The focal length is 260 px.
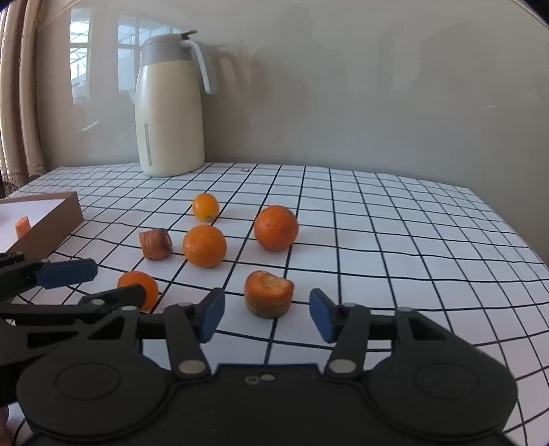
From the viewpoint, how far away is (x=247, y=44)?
398 millimetres

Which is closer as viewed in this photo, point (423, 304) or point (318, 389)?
point (318, 389)

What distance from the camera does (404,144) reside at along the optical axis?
0.44 metres

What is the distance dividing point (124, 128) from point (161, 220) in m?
0.40

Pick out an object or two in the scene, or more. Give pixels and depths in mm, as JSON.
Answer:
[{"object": "carrot stub", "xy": [268, 298], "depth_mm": 170}]

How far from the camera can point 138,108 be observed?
15.18 inches

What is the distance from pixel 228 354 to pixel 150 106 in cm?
41.6

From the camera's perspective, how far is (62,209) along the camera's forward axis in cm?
25.4

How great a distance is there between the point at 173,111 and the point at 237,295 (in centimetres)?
35.3

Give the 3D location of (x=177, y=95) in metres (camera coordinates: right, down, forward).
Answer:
(-0.160, -0.242, 0.376)

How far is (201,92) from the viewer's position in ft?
1.50

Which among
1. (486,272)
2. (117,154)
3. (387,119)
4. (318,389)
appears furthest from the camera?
(117,154)

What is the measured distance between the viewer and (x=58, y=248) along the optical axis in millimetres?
244

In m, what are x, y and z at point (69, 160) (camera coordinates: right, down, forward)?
(-0.626, -0.233, 0.594)

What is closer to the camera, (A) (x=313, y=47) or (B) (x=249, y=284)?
(B) (x=249, y=284)

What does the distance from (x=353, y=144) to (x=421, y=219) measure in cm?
22.4

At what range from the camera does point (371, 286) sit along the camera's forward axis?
20.5 cm

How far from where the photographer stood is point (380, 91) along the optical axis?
0.40 metres
